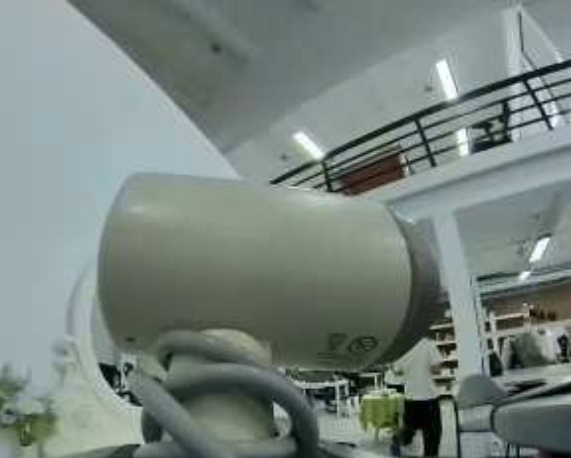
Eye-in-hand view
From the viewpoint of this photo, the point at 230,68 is 4.63 meters away.
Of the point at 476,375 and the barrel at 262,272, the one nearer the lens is the barrel at 262,272.
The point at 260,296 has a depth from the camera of 0.10 meters.
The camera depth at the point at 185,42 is 4.17 meters.
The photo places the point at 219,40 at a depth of 4.26 meters.
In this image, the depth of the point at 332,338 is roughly 0.11 meters.
